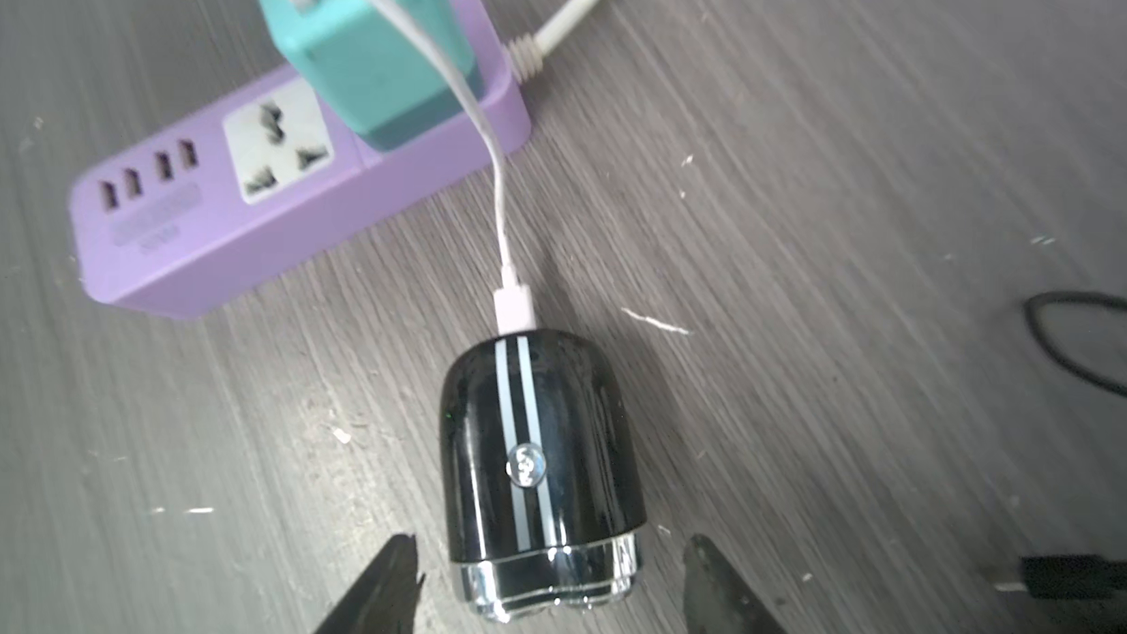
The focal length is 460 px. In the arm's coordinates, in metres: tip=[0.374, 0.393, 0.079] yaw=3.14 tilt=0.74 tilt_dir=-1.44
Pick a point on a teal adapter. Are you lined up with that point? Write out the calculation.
Teal adapter: pixel (366, 39)
Spot straight below the gripper: (580, 534)
Error right in the image ≈ -0.048 m
Error up in the image ≈ 0.108 m
Image right, in the arm's axes = (cos(yaw), sin(yaw)) = (cos(3.14), sin(3.14)) = (-1.000, 0.002)
Image up, in the arm's axes = (-sin(yaw), cos(yaw)) = (-0.002, -1.000)
Move = error right × image right + error up × image up = -0.048 × (-1.000, 0.002) + 0.108 × (-0.002, -1.000) = (0.048, -0.108) m
Goal = tip + move = (0.374, 0.393) + (0.048, -0.108) = (0.422, 0.285) m
Length of the move = √(0.048² + (-0.108)²) = 0.118 m
Lined up (within 0.02 m)? 0.118 ≥ 0.02, so no
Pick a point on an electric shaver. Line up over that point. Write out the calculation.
Electric shaver: pixel (543, 457)
Spot straight below the gripper: (580, 534)
Error right in the image ≈ -0.010 m
Error up in the image ≈ 0.017 m
Image right, in the arm's axes = (cos(yaw), sin(yaw)) = (cos(3.14), sin(3.14)) = (-1.000, 0.002)
Image up, in the arm's axes = (-sin(yaw), cos(yaw)) = (-0.002, -1.000)
Move = error right × image right + error up × image up = -0.010 × (-1.000, 0.002) + 0.017 × (-0.002, -1.000) = (0.010, -0.017) m
Goal = tip + move = (0.374, 0.393) + (0.010, -0.017) = (0.384, 0.376) m
Length of the move = √(0.010² + (-0.017)²) = 0.01972 m
Lined up before moving (within 0.02 m)? 0.01972 < 0.02, so yes
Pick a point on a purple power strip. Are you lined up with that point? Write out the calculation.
Purple power strip: pixel (273, 215)
Spot straight below the gripper: (580, 534)
Error right in the image ≈ -0.100 m
Error up in the image ≈ 0.086 m
Image right, in the arm's axes = (cos(yaw), sin(yaw)) = (cos(3.14), sin(3.14)) = (-1.000, 0.002)
Image up, in the arm's axes = (-sin(yaw), cos(yaw)) = (-0.002, -1.000)
Move = error right × image right + error up × image up = -0.100 × (-1.000, 0.002) + 0.086 × (-0.002, -1.000) = (0.100, -0.086) m
Goal = tip + move = (0.374, 0.393) + (0.100, -0.086) = (0.474, 0.307) m
Length of the move = √(0.100² + (-0.086)²) = 0.132 m
Lined up (within 0.02 m)? 0.132 ≥ 0.02, so no
